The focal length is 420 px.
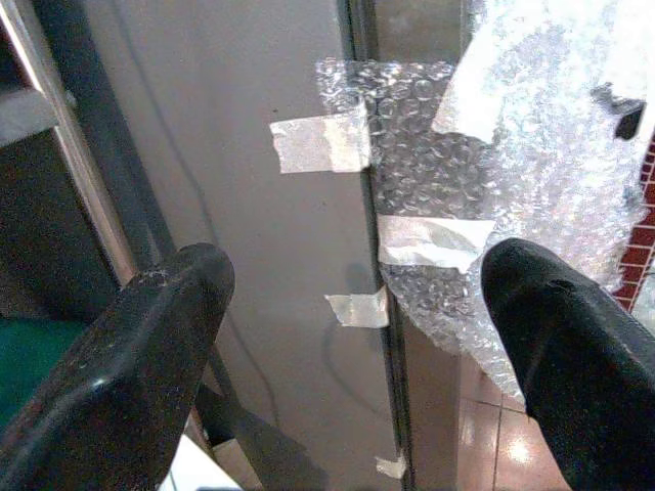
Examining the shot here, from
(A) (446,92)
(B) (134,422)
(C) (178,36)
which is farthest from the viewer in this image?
(C) (178,36)

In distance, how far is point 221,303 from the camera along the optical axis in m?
0.09

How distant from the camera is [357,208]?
265 mm

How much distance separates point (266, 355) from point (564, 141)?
0.33 meters

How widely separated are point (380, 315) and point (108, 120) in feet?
0.82

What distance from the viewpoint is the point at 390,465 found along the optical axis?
0.49m

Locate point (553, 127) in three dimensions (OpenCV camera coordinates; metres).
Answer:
(0.115, -0.060, 0.216)

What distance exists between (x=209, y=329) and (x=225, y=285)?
0.01m

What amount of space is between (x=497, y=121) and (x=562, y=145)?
5.1 cm

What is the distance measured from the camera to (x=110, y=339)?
2.41 inches

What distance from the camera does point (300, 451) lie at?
21.71 inches

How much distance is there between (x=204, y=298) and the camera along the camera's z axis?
0.271 feet

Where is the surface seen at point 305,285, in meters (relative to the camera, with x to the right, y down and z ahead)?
(-0.021, 0.034, 0.338)

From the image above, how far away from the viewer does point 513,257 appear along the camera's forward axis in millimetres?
89

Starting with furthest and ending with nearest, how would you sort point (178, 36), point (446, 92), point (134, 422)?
point (178, 36), point (446, 92), point (134, 422)

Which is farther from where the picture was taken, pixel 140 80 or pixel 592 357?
pixel 140 80

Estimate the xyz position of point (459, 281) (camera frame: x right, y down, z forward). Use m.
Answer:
(0.075, 0.022, 0.245)

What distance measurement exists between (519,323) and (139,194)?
0.33 m

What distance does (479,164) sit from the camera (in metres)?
0.21

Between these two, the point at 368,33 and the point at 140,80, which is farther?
the point at 140,80

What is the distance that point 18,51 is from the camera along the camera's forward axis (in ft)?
0.85

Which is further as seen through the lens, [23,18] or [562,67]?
[23,18]

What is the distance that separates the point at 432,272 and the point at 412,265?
0.52 inches
